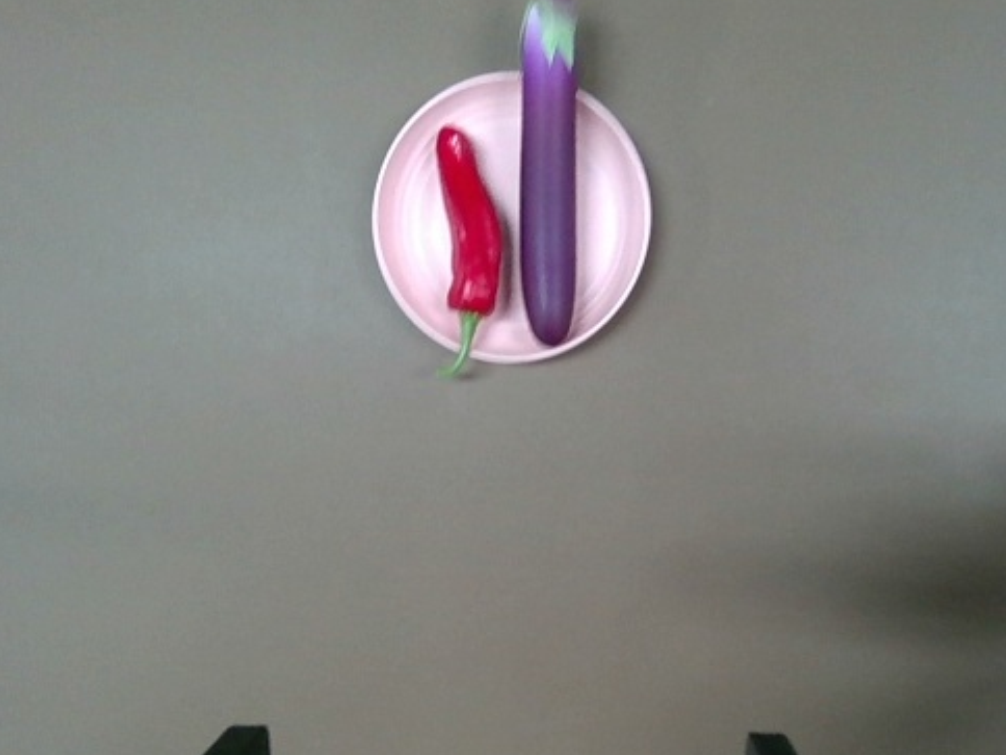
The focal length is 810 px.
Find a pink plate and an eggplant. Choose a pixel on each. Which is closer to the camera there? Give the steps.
Pink plate: at (412, 236), depth ≈ 59.1 cm
Eggplant: at (549, 13), depth ≈ 50.9 cm
Compare the depths: 50.9 < 59.1
Answer: eggplant
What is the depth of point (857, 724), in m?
0.64
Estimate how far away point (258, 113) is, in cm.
59.4
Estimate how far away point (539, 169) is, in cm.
53.6
